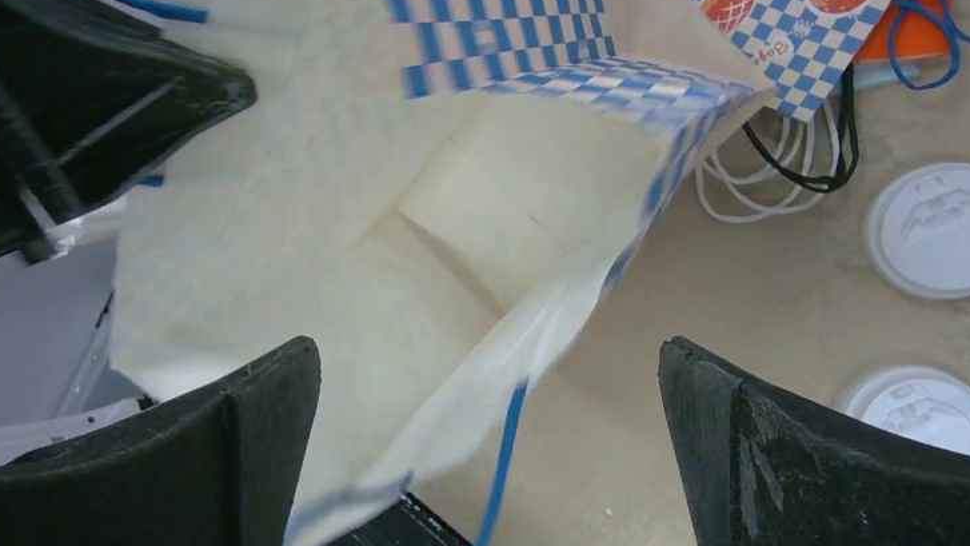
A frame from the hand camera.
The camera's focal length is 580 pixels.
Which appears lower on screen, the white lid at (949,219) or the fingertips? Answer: The fingertips.
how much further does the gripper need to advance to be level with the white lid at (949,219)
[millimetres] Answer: 185mm.
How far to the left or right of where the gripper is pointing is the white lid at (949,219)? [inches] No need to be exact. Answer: Right: 12in.
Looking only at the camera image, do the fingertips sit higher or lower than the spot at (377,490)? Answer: Higher.
